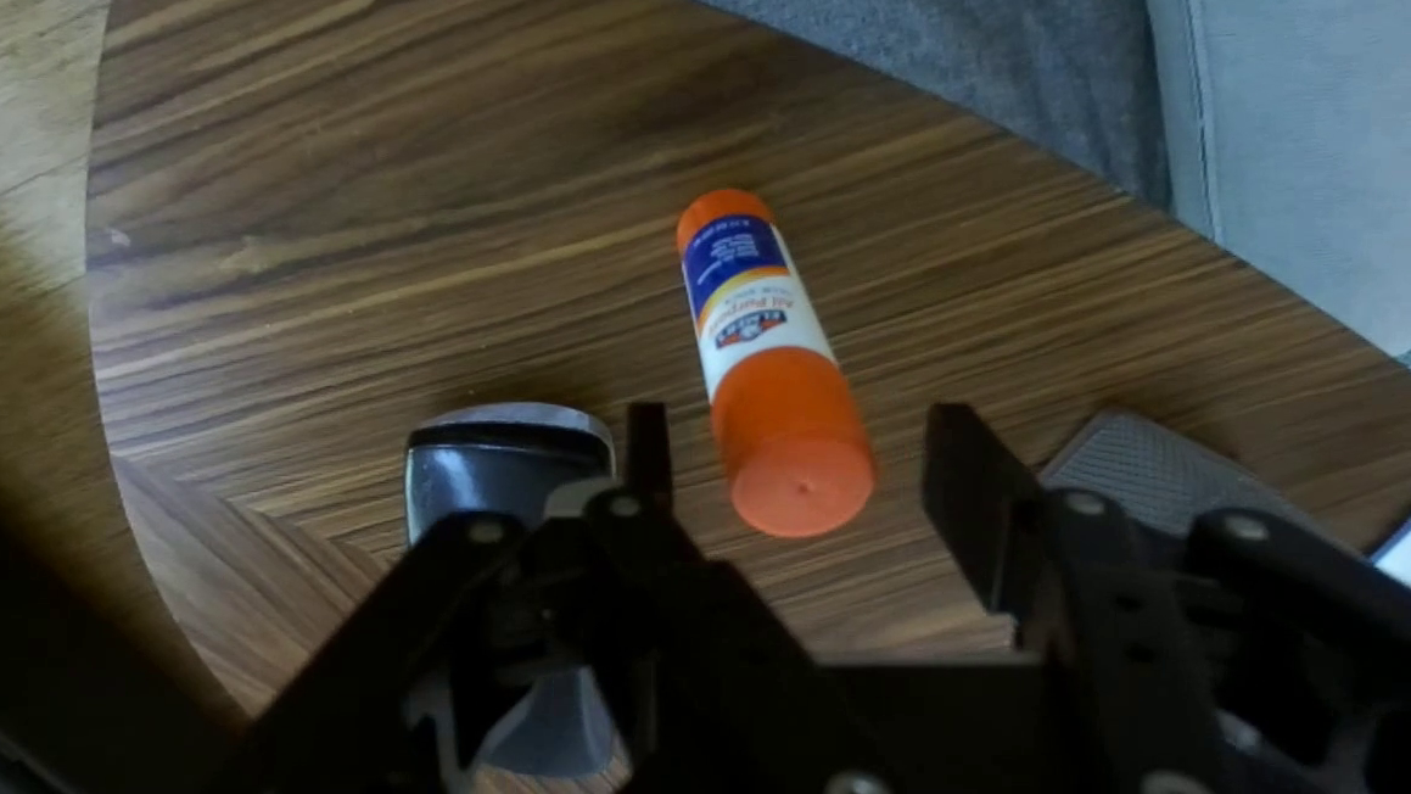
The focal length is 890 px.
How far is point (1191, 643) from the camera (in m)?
0.089
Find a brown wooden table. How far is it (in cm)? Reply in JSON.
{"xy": [376, 160], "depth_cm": 22.4}
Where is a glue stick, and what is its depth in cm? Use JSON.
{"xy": [755, 319], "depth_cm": 17.6}
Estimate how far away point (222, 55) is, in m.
0.209
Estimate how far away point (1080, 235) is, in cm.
24.9
